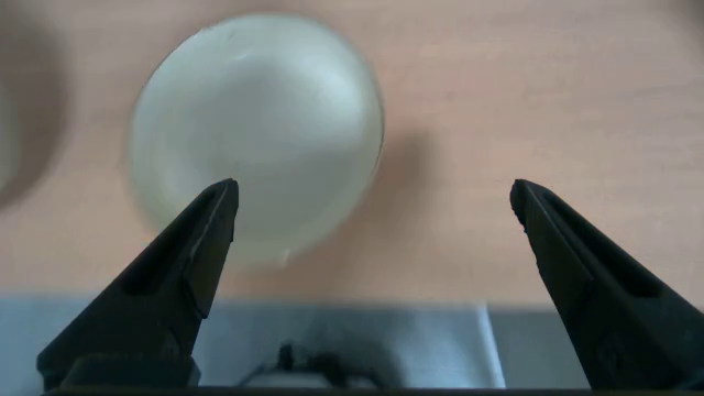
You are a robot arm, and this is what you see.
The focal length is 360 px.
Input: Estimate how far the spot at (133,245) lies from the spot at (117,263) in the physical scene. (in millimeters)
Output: 14 mm
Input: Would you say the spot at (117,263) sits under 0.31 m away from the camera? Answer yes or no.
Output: yes
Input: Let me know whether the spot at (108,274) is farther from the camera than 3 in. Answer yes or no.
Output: yes
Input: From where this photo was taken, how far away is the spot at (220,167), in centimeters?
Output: 21.8 cm
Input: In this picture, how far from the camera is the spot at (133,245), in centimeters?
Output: 21.8 cm
